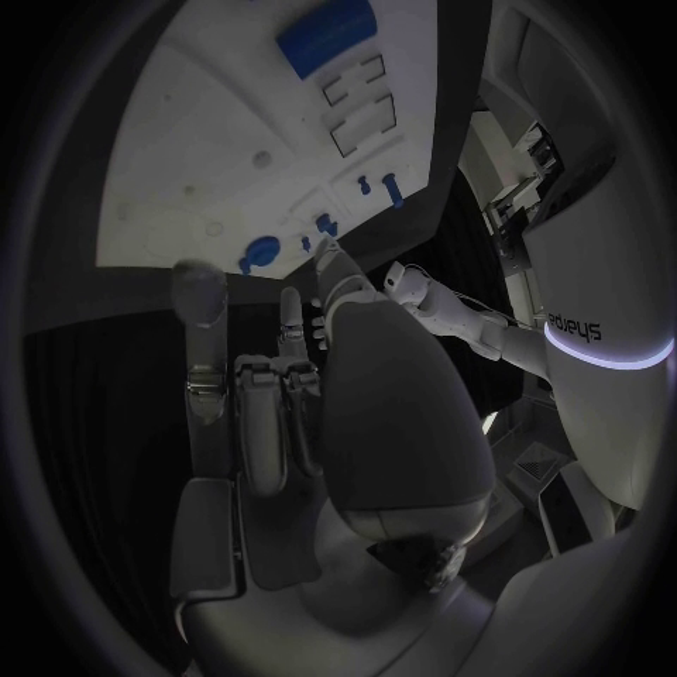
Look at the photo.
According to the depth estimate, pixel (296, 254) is 14.9 in from the camera.
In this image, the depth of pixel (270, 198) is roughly 8.0 in.
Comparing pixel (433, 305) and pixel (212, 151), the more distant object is pixel (433, 305).
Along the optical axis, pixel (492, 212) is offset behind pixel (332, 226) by 27.3 in.
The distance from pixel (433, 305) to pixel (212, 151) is 20.2 in.
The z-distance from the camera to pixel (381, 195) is 11.4 in.
